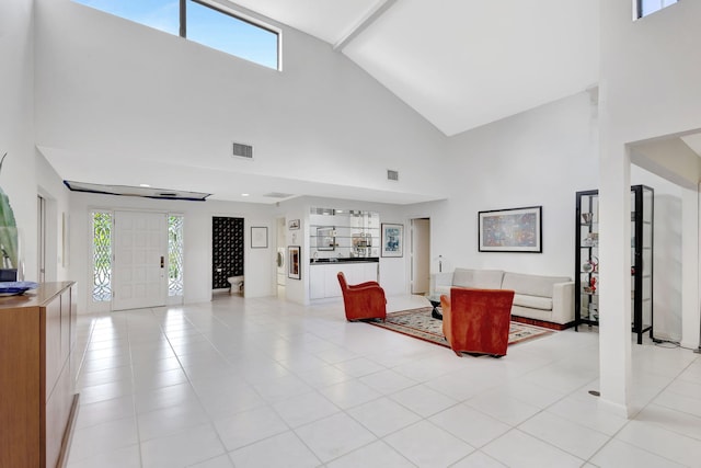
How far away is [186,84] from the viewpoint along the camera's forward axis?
469 cm

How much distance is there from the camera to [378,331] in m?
5.38

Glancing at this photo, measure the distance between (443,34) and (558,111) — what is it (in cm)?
258

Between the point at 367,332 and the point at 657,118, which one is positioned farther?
the point at 367,332

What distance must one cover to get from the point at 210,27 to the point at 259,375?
16.8 ft

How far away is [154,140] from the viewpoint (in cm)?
440

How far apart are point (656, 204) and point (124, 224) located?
9.50 m

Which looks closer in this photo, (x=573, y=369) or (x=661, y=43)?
(x=661, y=43)

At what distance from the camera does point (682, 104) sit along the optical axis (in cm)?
245

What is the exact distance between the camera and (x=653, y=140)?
8.81 feet

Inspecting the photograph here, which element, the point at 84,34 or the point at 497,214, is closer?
the point at 84,34

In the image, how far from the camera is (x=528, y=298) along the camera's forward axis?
5.97 meters

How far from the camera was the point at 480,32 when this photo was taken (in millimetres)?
5188

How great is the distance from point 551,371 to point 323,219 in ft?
18.0

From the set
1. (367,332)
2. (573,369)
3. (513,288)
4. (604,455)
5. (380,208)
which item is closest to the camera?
(604,455)

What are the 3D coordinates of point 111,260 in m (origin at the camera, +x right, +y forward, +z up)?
(-4.90, 6.98, -0.54)

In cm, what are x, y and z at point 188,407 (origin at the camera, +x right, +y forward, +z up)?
(-137, 290, -147)

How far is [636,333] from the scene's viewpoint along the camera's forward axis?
16.3 ft

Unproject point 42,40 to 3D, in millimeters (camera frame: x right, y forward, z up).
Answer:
(-3446, 3812, 2167)

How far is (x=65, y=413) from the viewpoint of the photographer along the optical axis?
7.53 ft

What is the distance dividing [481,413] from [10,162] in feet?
14.8

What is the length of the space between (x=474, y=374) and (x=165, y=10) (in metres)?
6.33

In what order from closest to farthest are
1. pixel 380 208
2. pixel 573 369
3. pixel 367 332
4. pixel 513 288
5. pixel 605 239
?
pixel 605 239
pixel 573 369
pixel 367 332
pixel 513 288
pixel 380 208
